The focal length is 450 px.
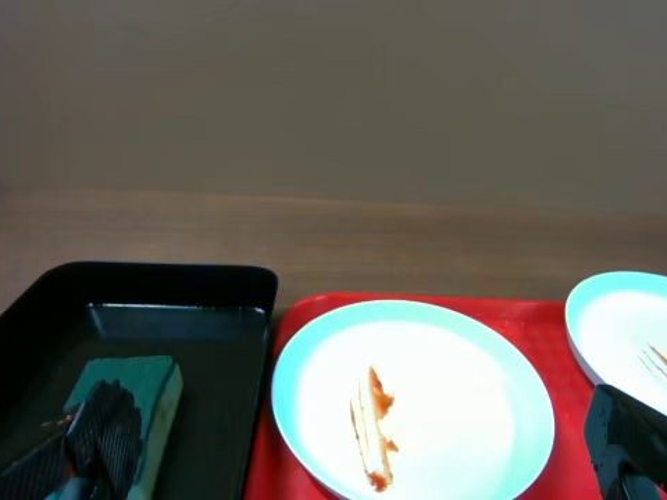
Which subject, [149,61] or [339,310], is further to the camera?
[149,61]

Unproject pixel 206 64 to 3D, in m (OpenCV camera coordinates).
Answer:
(-0.149, -0.219, 0.542)

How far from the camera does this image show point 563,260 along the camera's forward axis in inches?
19.30

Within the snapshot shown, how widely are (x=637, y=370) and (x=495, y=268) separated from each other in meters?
0.169

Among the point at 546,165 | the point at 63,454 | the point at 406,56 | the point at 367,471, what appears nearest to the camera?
the point at 63,454

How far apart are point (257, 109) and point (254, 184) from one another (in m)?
0.100

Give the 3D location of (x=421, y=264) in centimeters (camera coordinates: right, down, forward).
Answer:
(9.3, 1.5, 47.1)

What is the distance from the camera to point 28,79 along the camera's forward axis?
0.557 meters

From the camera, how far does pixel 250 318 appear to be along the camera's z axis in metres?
0.383

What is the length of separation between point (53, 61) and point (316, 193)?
344 mm

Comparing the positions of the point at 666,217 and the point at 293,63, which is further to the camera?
the point at 666,217

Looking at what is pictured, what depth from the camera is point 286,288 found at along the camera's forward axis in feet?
1.405

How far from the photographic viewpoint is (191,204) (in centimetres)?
57.7

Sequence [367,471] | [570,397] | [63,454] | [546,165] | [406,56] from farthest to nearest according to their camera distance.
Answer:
[546,165]
[406,56]
[570,397]
[367,471]
[63,454]

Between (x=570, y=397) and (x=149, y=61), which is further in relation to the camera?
(x=149, y=61)

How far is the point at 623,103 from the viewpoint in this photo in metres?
0.547

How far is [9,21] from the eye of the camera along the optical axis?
52.6 centimetres

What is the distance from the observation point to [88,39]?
53.2 centimetres

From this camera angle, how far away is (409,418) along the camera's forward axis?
296mm

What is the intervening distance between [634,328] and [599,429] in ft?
1.160

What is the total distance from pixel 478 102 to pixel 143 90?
41.0 cm

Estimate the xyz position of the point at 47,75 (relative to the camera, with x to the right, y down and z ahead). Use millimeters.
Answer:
(-338, -207, 554)

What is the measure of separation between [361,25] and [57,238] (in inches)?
16.07
